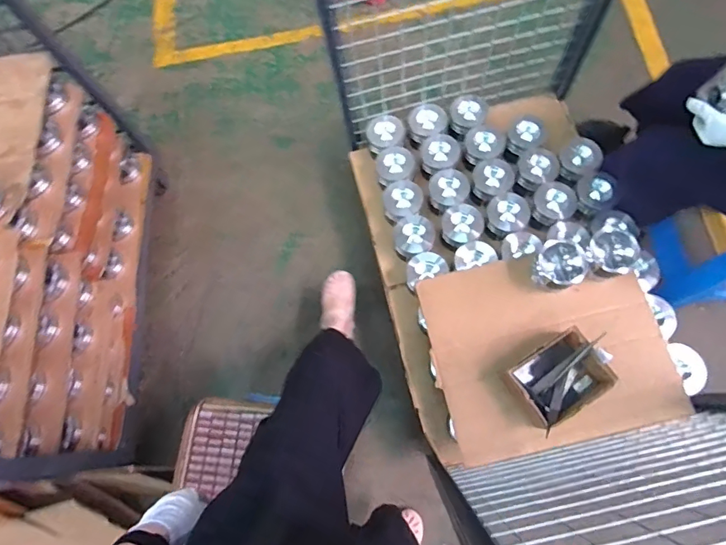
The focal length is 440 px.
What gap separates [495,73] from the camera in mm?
1270

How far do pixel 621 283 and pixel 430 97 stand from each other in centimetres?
74.2

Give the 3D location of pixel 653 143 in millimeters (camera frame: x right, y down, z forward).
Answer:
(706, -314, 1072)

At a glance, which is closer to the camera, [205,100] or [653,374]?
[653,374]

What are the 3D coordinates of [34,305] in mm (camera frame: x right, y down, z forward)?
(-752, 76, 1012)

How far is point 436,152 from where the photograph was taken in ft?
4.250

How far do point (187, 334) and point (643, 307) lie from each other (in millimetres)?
1368

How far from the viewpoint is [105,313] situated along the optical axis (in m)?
1.265

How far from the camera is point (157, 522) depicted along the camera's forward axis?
0.544 meters

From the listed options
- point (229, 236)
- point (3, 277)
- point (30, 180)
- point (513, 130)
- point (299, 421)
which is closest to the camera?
point (299, 421)

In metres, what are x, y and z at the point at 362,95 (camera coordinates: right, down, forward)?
(-0.002, -0.492, 1.225)

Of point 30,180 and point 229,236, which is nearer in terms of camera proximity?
point 30,180

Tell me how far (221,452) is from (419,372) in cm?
52.4

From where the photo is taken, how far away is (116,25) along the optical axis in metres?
2.074

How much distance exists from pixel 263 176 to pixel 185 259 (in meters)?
0.420

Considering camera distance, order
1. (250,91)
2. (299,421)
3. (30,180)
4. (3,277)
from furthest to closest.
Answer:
(250,91), (30,180), (3,277), (299,421)

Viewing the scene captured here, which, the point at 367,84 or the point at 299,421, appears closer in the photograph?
the point at 299,421

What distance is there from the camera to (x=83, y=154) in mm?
1244

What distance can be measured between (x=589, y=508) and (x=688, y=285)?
935 mm

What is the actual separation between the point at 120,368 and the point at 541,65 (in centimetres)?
148.8

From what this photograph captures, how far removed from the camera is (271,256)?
1578 mm

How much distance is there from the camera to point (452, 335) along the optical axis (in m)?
1.129

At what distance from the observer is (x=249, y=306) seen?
1.538 meters
